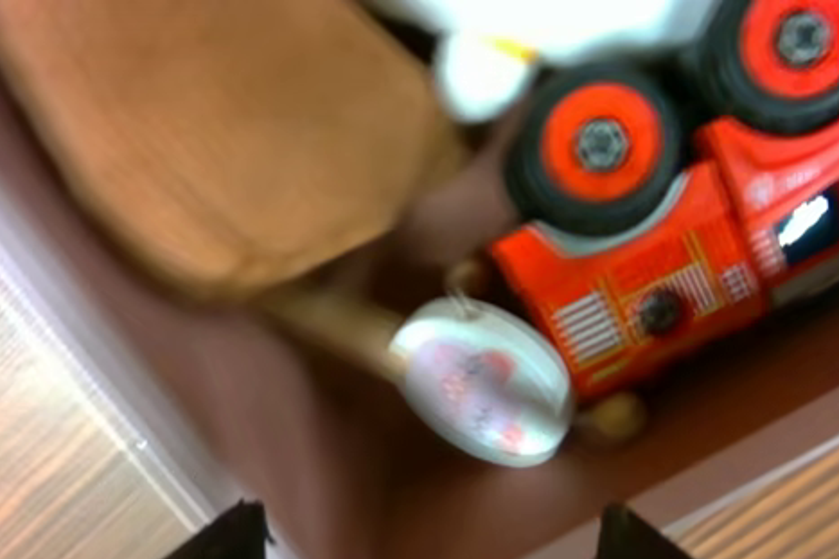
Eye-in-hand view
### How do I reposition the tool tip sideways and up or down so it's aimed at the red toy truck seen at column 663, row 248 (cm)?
5.1 centimeters to the right; 3.1 centimeters up.

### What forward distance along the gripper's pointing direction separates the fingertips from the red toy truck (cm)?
5.1 centimeters.

